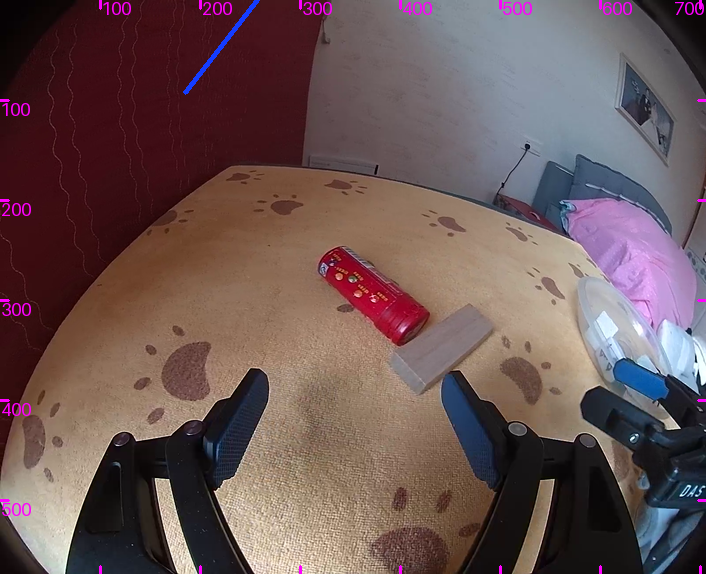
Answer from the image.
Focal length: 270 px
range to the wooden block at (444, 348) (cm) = 17.2
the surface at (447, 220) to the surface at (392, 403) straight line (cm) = 28.6
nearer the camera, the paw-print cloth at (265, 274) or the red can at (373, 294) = red can
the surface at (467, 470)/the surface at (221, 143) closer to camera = surface at (467, 470)
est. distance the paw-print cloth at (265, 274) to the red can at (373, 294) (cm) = 9.6
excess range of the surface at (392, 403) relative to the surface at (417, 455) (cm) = 2.3
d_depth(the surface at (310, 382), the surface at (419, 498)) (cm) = 4.4
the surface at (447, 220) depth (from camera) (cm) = 35.4
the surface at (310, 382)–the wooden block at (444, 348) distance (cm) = 8.9
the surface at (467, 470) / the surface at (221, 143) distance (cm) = 58.5
